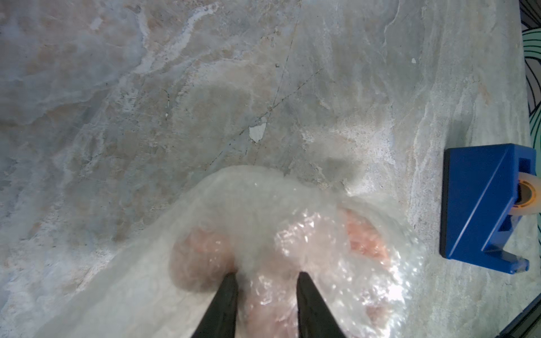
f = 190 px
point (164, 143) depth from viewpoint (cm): 15.9
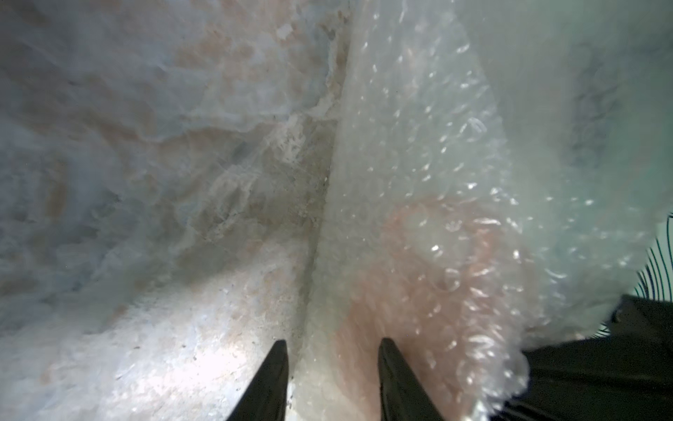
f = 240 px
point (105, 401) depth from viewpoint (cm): 9.8
